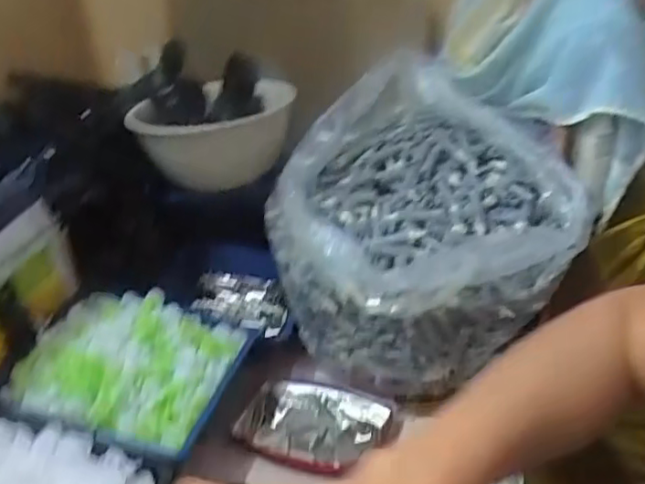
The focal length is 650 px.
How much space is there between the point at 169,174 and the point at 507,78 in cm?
33.5

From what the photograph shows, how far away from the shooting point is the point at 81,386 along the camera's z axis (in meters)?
0.479

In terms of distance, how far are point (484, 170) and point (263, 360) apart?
259mm

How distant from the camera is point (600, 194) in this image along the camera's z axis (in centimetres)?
56.1

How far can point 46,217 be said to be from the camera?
50.7 cm

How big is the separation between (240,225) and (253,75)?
0.565 feet

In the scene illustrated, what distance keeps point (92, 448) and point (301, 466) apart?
155 mm

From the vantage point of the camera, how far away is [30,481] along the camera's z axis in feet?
1.365

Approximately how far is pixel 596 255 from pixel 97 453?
0.434 metres

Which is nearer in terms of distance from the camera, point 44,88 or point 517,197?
point 517,197

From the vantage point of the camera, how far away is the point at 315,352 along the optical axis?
22.08 inches

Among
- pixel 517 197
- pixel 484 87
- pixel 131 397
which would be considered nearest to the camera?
pixel 131 397

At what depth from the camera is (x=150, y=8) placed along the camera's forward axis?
765 millimetres

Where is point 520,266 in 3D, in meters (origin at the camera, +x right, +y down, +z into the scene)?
(0.146, 0.018, 0.478)

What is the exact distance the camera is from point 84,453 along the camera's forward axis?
17.10 inches

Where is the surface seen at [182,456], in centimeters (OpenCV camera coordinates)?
(-9.9, 15.2, 45.9)

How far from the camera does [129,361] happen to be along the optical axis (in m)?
0.510

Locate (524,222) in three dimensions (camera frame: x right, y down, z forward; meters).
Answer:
(0.164, -0.016, 0.525)

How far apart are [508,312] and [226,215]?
0.294 meters

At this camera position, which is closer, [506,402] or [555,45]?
[506,402]

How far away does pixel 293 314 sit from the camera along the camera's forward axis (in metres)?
0.577

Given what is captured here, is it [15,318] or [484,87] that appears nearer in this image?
[15,318]

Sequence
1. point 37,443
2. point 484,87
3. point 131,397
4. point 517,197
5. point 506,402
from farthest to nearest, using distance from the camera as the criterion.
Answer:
1. point 484,87
2. point 517,197
3. point 131,397
4. point 37,443
5. point 506,402
